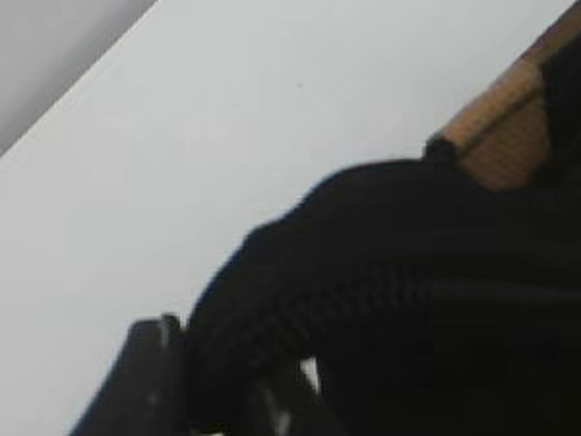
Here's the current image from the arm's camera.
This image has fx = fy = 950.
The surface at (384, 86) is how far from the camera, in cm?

53.5

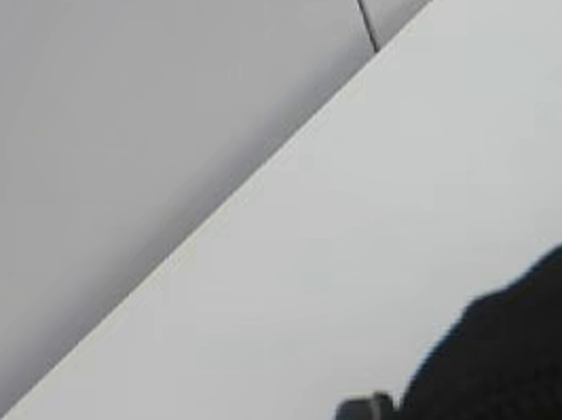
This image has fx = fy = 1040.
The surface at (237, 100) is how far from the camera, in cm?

61.2

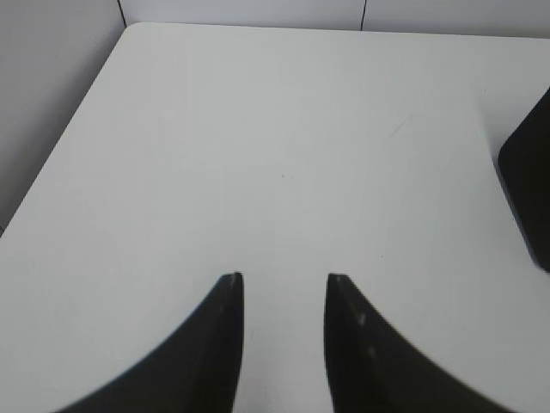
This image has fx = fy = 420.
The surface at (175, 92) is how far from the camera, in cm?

57.0

